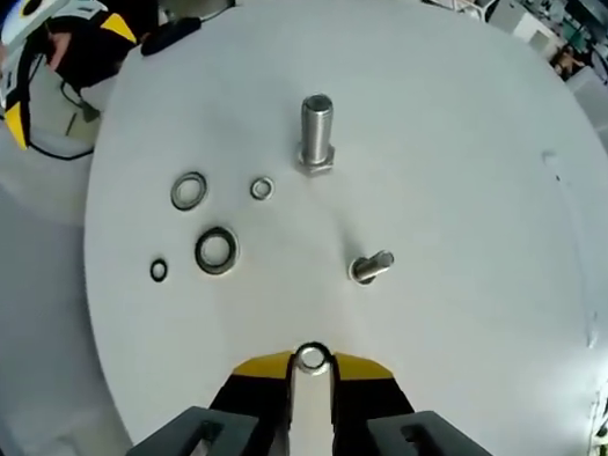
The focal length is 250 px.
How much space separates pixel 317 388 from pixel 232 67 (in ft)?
1.10

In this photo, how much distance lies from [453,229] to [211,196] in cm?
20.5

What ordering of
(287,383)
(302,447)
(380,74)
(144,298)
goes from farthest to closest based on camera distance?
(380,74)
(144,298)
(302,447)
(287,383)

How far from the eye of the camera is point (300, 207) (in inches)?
7.36

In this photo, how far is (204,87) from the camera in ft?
0.76

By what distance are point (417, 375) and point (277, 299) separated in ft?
0.41

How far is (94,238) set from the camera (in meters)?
0.18

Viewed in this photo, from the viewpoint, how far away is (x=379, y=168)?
197mm

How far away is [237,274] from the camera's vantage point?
0.17 m

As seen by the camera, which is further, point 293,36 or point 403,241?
point 293,36

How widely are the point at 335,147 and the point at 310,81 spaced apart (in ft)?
0.31

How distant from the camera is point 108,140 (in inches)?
8.58

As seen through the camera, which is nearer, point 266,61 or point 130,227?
point 130,227

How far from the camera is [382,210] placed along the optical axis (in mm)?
186

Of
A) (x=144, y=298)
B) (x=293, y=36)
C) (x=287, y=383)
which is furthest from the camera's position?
(x=293, y=36)

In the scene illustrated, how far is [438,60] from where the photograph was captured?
0.26 meters

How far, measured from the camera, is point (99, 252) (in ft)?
0.58

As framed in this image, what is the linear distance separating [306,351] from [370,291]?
7.2 centimetres

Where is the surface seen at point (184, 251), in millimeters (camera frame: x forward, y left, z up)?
(177, 94, -17)

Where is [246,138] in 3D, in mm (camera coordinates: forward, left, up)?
(207, 52, 81)

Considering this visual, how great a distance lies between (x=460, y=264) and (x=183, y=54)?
0.43m

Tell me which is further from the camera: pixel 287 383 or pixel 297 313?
pixel 297 313

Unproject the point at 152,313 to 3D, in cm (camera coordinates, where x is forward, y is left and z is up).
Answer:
(16.3, 12.3, -6.7)
